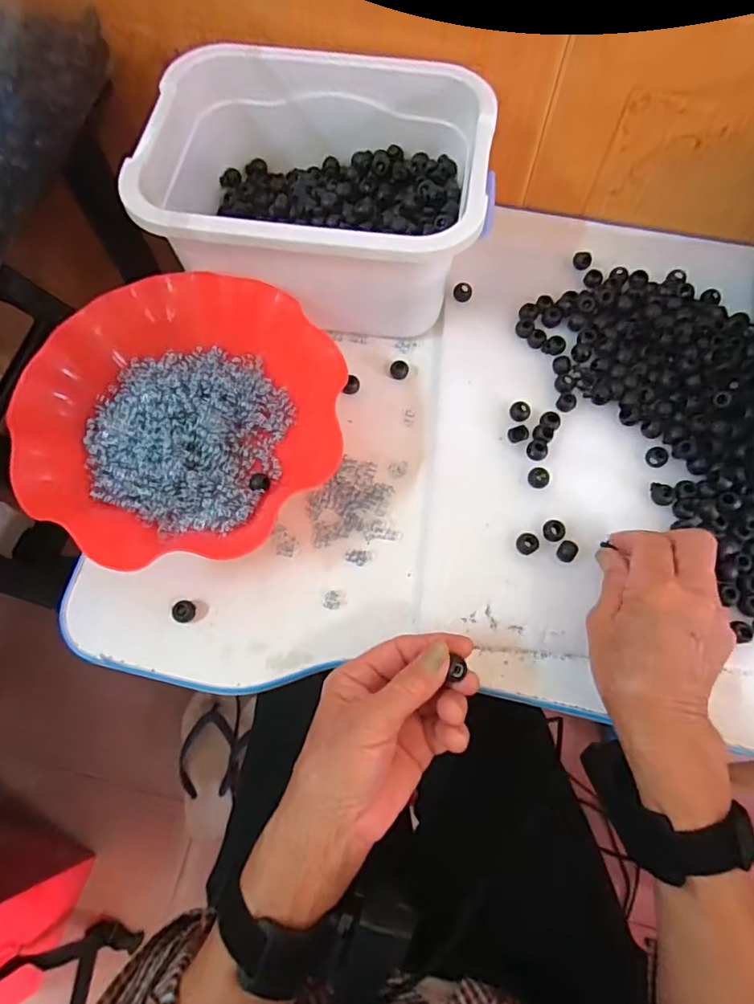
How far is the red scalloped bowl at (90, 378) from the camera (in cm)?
40.4
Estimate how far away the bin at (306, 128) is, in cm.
43.7
